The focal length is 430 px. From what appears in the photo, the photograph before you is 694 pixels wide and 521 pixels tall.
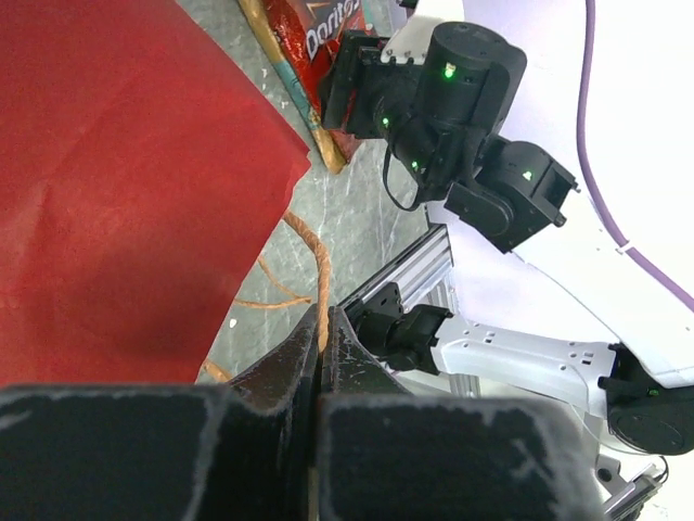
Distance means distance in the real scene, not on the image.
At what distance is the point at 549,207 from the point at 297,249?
31.2cm

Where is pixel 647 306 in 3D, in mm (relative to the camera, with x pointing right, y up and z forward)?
(242, -35, 337)

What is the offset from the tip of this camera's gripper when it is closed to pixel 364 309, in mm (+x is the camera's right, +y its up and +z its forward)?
(27, -51, 490)

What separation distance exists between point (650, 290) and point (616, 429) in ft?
0.52

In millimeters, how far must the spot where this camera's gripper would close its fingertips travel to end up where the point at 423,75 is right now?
244

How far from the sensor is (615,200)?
62.4 centimetres

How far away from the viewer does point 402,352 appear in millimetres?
556

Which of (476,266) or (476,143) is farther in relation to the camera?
(476,266)

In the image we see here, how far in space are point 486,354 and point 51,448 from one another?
0.50m

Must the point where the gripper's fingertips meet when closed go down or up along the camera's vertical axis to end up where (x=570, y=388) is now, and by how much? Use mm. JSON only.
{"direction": "down", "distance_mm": 110}

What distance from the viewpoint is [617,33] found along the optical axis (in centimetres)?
52.5

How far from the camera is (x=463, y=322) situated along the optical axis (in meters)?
0.54

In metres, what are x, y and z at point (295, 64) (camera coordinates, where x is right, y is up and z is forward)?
(-0.056, 0.220, 0.469)

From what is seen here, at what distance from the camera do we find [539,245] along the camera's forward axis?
0.35 metres

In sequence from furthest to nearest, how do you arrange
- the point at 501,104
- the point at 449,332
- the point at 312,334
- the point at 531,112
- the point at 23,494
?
the point at 531,112 > the point at 449,332 > the point at 501,104 > the point at 312,334 > the point at 23,494

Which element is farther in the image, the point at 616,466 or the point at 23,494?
the point at 616,466

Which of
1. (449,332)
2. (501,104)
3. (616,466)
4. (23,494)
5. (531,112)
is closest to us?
(23,494)

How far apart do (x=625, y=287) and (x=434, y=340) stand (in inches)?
9.56

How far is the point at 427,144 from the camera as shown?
0.35 m

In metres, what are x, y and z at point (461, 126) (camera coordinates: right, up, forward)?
(0.090, 0.107, 0.331)

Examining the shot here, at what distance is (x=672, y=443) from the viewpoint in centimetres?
37.6

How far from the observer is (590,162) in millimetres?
617

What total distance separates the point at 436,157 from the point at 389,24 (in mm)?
409

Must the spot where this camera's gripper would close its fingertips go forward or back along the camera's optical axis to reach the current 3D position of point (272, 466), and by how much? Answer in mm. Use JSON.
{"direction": "back", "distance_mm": 95}

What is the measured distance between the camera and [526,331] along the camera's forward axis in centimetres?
83.7

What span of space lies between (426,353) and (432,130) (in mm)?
296
